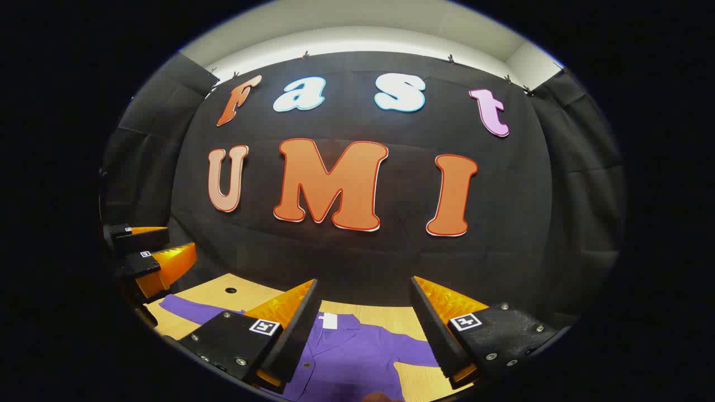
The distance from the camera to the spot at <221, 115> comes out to 55.2 cm.
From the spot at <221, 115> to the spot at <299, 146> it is 52.7 cm.
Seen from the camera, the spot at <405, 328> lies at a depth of 46.9 cm.
